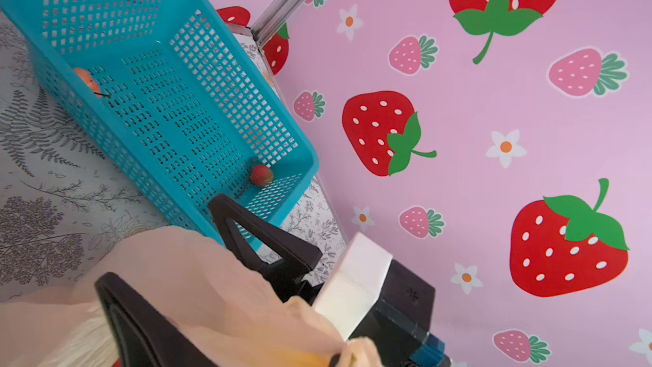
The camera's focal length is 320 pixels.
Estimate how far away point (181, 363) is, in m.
0.143
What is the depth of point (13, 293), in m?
0.309
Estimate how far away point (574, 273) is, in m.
0.558
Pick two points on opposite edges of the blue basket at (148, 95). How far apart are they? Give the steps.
Real span ≈ 25.2 cm
Edge pixels: (97, 144), (224, 24)
Span in pixels = √((224 − 97)² + (144 − 24)²) = 175 px
